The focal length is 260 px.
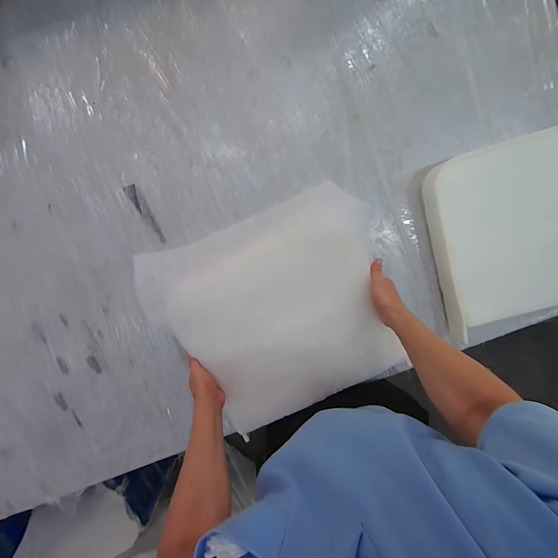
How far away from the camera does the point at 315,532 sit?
23.0 centimetres

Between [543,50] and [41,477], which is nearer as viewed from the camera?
[543,50]

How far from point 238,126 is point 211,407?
63.2 cm

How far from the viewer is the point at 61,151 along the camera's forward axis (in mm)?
611

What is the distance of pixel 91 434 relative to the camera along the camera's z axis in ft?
2.25

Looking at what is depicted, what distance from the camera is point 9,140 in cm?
60.2

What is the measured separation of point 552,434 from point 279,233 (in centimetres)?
49.9

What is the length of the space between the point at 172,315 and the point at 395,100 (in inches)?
28.54

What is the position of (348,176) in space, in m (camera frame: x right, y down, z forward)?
(0.170, -0.253, 0.631)

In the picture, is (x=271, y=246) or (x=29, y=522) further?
(x=29, y=522)

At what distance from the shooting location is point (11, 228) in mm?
632

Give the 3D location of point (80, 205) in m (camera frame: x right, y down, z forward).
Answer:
(-0.484, -0.180, 0.625)

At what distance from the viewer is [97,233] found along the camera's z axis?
64.1cm

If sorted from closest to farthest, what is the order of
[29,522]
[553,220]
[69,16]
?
[69,16]
[553,220]
[29,522]

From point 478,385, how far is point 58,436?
0.97 meters

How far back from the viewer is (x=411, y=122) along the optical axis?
617 mm

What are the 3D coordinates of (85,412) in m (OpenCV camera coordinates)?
(-0.516, 0.356, 0.682)

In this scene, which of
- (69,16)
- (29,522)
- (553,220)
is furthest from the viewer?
(29,522)

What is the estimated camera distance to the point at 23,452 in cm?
67.8

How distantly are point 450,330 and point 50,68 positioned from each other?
1.15 m

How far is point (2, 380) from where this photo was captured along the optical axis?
66.0cm

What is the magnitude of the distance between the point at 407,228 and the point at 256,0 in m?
0.63

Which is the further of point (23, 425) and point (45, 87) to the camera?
point (23, 425)
